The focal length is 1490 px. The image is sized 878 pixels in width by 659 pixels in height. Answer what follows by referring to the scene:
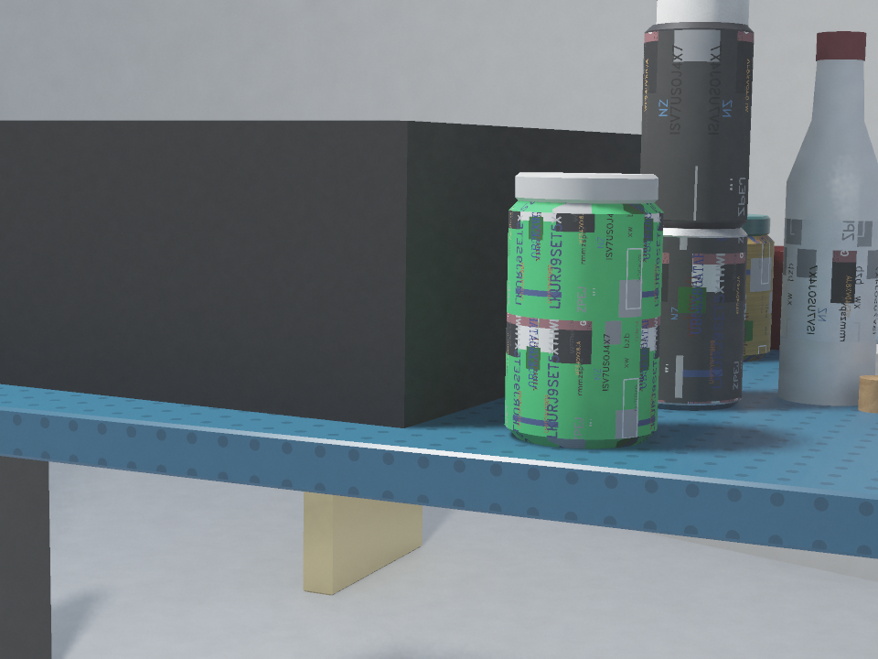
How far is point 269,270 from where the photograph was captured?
86.4 cm

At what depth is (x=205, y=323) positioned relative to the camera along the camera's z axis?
88.9cm

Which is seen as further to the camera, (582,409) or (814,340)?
(814,340)

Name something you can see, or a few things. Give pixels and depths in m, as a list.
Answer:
- jar (583,309): 0.767 m

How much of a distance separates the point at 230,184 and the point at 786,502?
371 mm

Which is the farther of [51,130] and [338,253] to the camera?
[51,130]

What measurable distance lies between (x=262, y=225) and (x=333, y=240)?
48 millimetres

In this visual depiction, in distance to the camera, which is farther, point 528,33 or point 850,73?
point 528,33

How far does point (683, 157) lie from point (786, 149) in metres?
2.651

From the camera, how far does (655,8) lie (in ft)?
11.970

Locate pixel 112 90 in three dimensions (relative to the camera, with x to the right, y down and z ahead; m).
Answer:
(-1.123, -0.824, 5.141)

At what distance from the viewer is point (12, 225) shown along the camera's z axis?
95.3 cm

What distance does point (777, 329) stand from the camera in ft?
3.939

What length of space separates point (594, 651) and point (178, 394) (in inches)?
82.47

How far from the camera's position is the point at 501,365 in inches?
37.02

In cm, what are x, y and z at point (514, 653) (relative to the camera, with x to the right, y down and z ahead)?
(14.4, 61.7, 284.2)

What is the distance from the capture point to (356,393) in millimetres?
845

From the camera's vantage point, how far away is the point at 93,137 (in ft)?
3.004
